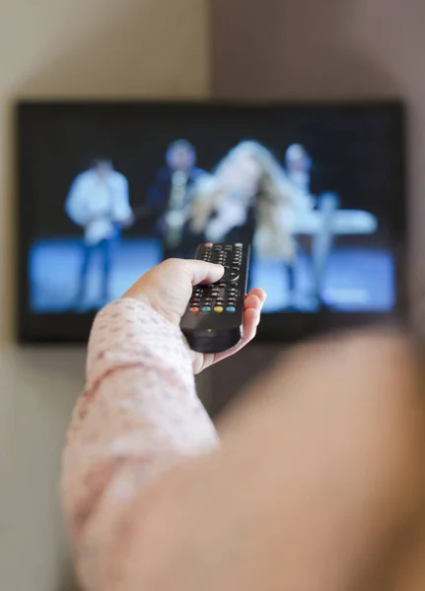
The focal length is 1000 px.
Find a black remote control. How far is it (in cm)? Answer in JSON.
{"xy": [218, 300], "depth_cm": 91.9}
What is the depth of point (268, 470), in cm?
66.7
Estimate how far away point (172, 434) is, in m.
0.716
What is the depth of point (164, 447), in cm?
70.8
